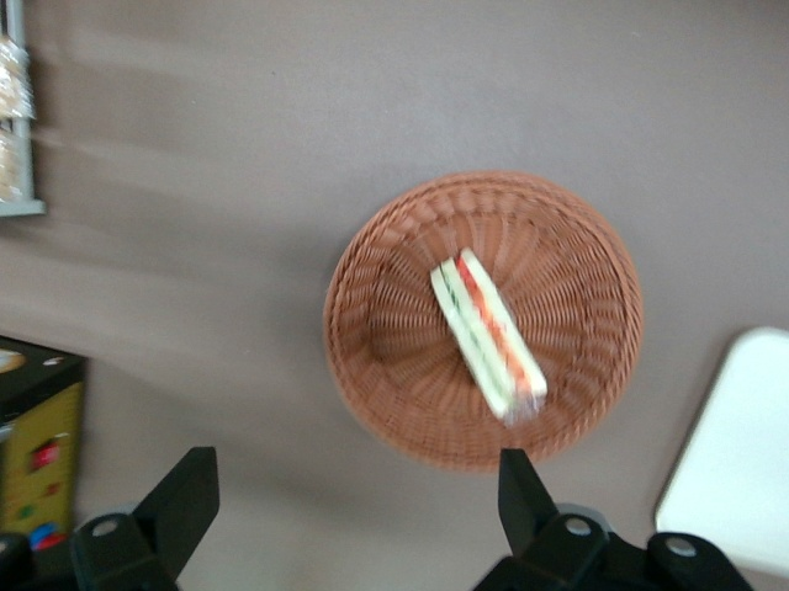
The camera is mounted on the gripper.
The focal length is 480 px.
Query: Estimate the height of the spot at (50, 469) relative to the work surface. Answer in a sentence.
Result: Relative to the work surface, the height of the spot at (50, 469) is 5.0 cm.
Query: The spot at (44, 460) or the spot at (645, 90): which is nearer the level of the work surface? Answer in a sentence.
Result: The one that's lower is the spot at (645, 90).
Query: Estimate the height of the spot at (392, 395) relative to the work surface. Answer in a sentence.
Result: Relative to the work surface, the height of the spot at (392, 395) is 2.0 cm.
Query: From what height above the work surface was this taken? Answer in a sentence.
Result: The camera is 48.1 cm above the work surface.
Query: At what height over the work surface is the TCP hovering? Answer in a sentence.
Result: The tool tip's height over the work surface is 33.5 cm.
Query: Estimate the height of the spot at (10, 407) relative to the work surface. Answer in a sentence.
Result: Relative to the work surface, the height of the spot at (10, 407) is 10.4 cm.
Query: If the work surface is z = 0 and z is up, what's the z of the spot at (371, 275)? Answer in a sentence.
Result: Measured up from the work surface, the spot at (371, 275) is at 2.0 cm.
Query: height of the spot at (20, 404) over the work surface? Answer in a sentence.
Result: Relative to the work surface, the height of the spot at (20, 404) is 9.5 cm.
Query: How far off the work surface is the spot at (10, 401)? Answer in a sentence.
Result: Measured up from the work surface, the spot at (10, 401) is at 10.3 cm.
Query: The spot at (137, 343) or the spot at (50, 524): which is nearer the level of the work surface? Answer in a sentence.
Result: Of the spot at (137, 343) and the spot at (50, 524), the spot at (137, 343) is lower.
